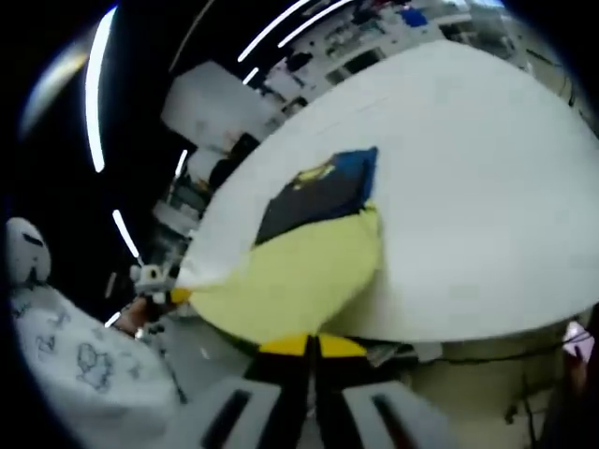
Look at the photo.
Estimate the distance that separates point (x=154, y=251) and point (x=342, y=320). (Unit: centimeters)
595.5cm
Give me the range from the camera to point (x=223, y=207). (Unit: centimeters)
113.2cm
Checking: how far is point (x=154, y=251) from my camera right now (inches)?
168.5in
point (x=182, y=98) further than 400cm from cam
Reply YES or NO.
NO
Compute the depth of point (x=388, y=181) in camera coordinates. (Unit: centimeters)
27.1cm
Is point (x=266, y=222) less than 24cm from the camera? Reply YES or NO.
NO
